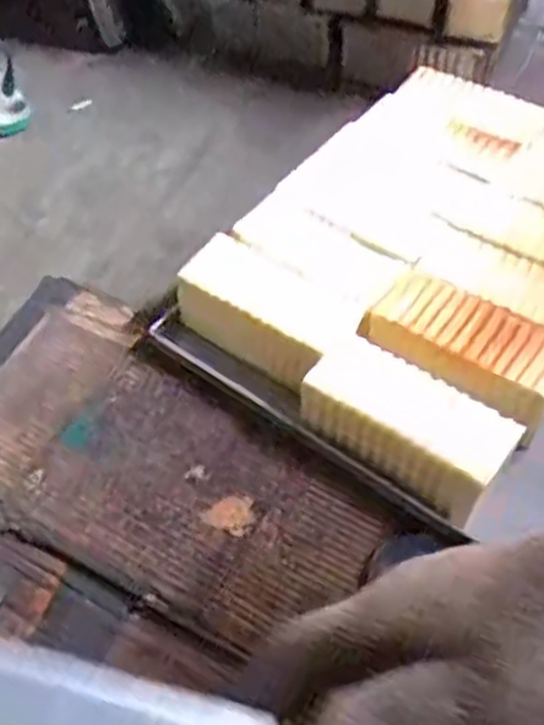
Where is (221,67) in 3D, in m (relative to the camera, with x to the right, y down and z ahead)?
(-0.083, -0.477, 1.284)

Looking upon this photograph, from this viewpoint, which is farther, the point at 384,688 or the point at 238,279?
the point at 238,279

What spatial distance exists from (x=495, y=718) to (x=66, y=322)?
727 mm

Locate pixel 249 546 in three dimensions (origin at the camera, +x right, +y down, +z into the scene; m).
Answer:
(-0.021, 0.170, 0.724)

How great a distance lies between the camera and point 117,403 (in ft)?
2.715

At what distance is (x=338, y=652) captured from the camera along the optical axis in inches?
12.52

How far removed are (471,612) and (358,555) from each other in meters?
0.434

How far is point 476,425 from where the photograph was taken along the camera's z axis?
0.744 m

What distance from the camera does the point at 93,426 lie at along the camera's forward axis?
81.5cm

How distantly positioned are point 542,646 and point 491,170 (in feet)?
2.504

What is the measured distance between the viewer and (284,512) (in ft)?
2.445

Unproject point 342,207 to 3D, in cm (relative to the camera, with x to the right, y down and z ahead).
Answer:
(7.9, -17.6, 90.4)

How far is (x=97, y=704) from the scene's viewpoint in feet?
0.644

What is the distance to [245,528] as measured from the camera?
0.735m

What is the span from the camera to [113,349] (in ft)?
2.856

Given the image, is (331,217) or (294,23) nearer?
(331,217)

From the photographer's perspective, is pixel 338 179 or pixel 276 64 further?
pixel 276 64

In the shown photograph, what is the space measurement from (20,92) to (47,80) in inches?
1.97

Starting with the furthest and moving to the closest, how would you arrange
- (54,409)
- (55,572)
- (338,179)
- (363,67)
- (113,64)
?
(113,64) → (363,67) → (338,179) → (54,409) → (55,572)

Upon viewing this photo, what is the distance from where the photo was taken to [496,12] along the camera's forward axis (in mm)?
1087

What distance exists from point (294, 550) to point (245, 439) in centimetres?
12.4

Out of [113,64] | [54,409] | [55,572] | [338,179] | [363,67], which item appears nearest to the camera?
[55,572]

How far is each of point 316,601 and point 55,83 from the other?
92.8 cm
